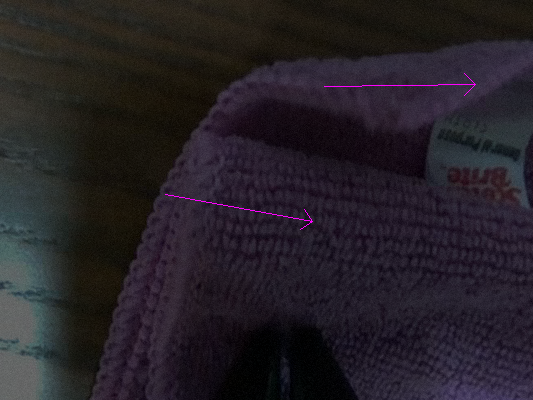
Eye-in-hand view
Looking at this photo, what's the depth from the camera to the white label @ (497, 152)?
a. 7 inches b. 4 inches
b
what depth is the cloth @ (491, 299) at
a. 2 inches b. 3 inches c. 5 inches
b
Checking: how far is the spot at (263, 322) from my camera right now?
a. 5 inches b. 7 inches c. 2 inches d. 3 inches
d
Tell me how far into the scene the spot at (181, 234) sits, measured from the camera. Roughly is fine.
3 inches
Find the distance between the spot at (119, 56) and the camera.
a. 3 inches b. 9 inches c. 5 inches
a
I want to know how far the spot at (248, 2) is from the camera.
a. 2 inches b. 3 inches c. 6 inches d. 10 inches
b
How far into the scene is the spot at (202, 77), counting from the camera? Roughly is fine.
3 inches
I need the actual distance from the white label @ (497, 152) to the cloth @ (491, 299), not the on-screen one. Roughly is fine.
1 inch
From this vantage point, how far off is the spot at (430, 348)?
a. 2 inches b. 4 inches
b
